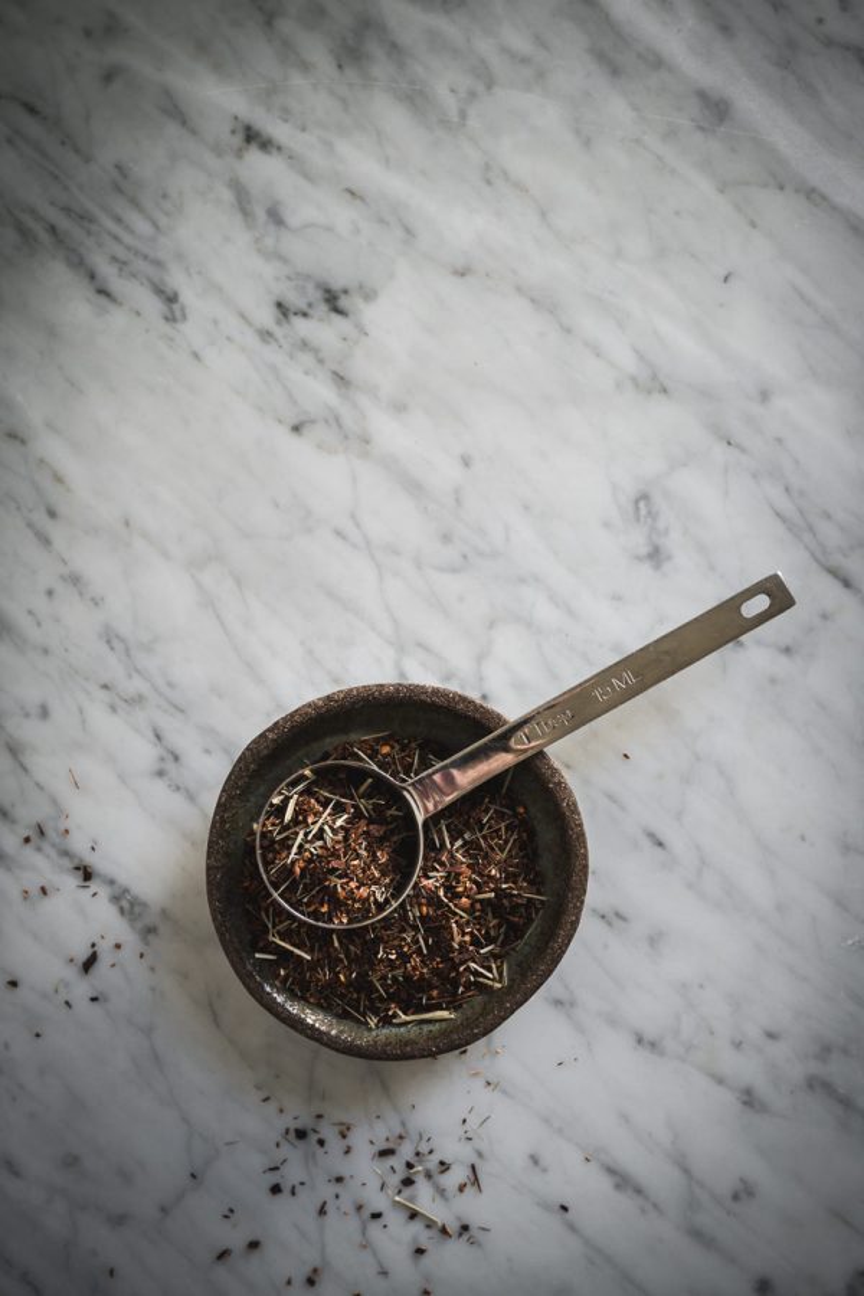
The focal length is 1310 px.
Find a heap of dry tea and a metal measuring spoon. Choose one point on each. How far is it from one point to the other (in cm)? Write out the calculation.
Heap of dry tea: at (432, 916), depth: about 32.0 cm
Metal measuring spoon: at (540, 727), depth: about 31.7 cm
Offset in the image plane: about 5.3 cm
Depth offset = 32.0 - 31.7 = 0.3 cm
Straight-line distance = sqrt(offset in the image plane^2 + depth offset^2) = sqrt(5.3^2 + 0.3^2) = 5.3 cm
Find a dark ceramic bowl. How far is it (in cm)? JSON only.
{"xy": [450, 736], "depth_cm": 32.8}
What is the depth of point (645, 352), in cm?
35.3
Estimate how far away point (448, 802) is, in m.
0.317
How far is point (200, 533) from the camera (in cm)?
35.0
